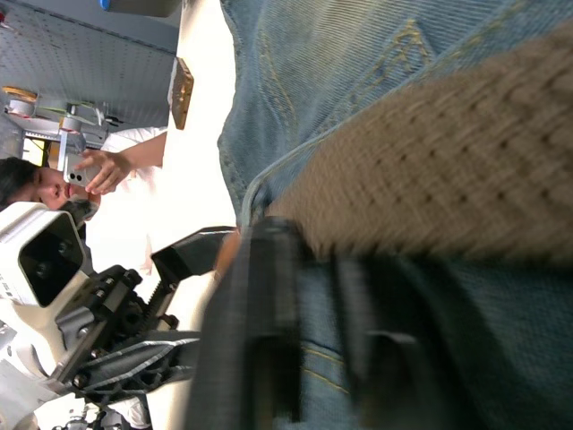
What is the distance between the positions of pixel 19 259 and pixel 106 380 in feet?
0.225

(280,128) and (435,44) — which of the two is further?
(280,128)

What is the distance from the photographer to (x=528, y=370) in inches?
2.65

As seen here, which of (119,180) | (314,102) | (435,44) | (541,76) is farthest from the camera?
(119,180)

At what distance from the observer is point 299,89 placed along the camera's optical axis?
161 mm

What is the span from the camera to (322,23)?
150 millimetres

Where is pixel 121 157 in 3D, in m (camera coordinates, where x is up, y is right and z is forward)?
(0.142, -0.426, 0.907)

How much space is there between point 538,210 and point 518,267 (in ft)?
0.040

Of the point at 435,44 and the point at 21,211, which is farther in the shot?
the point at 21,211

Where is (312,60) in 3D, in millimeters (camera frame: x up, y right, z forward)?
(66, 12, 153)

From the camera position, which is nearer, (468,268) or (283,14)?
(468,268)

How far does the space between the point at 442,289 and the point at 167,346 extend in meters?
0.112

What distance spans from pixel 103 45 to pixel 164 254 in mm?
744

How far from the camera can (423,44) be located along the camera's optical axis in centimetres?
9.7

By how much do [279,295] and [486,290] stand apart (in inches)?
1.66

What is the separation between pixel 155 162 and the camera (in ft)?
3.115

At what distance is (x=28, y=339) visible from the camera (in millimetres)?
174

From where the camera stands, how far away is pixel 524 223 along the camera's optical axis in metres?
0.062

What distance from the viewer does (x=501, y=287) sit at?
0.224 ft

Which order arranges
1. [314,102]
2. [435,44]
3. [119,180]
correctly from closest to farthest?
[435,44]
[314,102]
[119,180]

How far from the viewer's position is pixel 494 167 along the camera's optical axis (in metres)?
0.065

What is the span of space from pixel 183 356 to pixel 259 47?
162mm

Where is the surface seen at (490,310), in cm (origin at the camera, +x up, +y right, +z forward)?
(-2.0, 4.2, 7.1)
